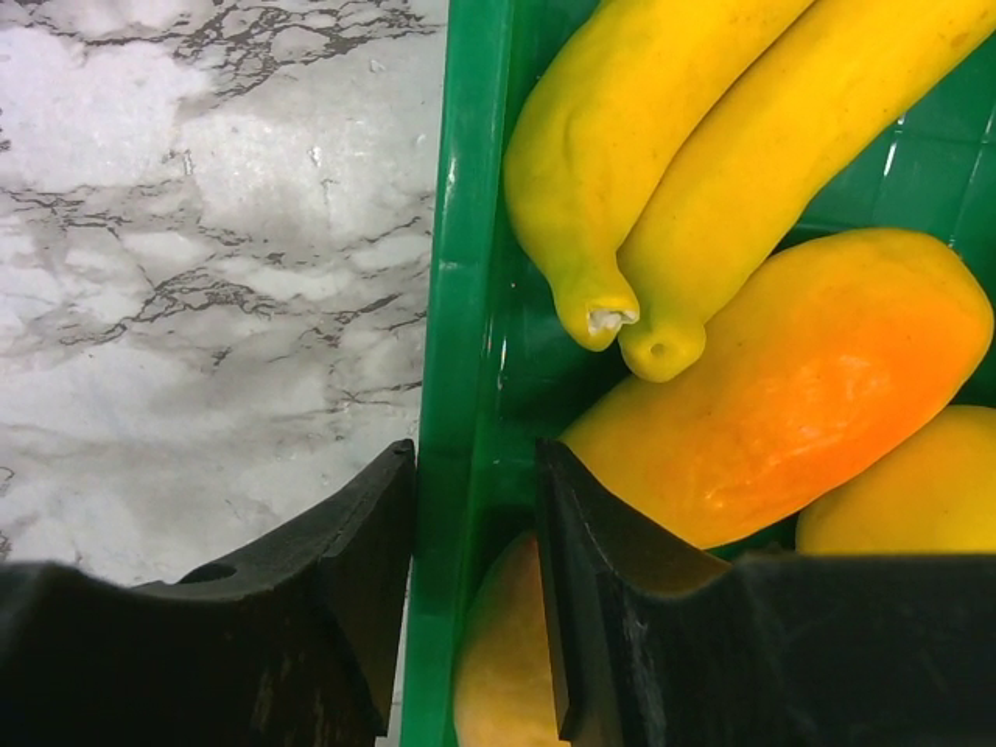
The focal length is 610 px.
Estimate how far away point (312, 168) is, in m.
0.17
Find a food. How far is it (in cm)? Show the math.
Location: (856, 63)
Edges: (721, 101), (818, 189)
Apparent size = √((818 - 721)² + (189 - 101)²) = 131 px
True size ≈ 3.2 cm
Depth = focal length × true size / apparent size = 610 × 3.2 / 131 = 14.9 cm
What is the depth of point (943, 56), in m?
0.14
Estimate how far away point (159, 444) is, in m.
0.20
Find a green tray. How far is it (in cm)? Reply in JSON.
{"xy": [509, 380], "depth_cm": 19.0}
